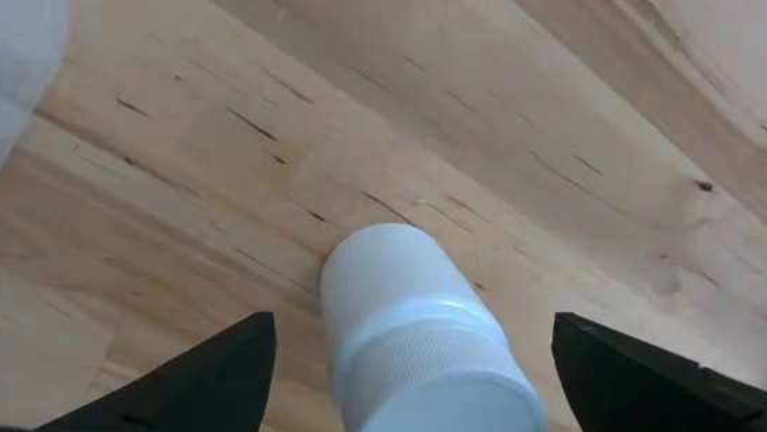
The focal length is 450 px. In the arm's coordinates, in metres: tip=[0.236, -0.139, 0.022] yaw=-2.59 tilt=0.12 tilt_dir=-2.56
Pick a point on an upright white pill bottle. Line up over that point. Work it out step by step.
Upright white pill bottle: pixel (422, 365)
Going straight down, the gripper lands at: (422, 326)
Gap right in the image ~ -0.007 m
Gap up in the image ~ 0.013 m, ignoring height (the point only appears below the landing spot because of the viewpoint)
Image right, in the arm's axes = (cos(yaw), sin(yaw)) = (cos(-2.59), sin(-2.59)) = (-0.852, -0.524)
Image up, in the arm's axes = (-sin(yaw), cos(yaw)) = (0.524, -0.852)
Move = gap right * image right + gap up * image up = -0.007 * (-0.852, -0.524) + 0.013 * (0.524, -0.852) = (0.013, -0.007) m
New position = tip + move = (0.236, -0.139) + (0.013, -0.007) = (0.249, -0.146) m
Distance to move = sqrt(0.013**2 + (-0.007)**2) = 0.015 m
Lined up to begin with (within 0.02 m)? 0.015 < 0.02, so yes
